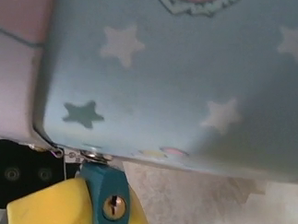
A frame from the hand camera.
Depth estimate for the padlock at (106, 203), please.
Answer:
~11.5 centimetres
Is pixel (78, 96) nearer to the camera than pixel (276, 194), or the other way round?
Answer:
pixel (78, 96)
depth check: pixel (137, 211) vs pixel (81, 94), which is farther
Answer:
pixel (137, 211)
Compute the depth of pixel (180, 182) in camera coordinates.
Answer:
~34.7 centimetres
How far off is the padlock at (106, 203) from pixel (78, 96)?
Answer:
~5.8 centimetres
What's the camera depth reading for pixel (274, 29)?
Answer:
~6.5 centimetres
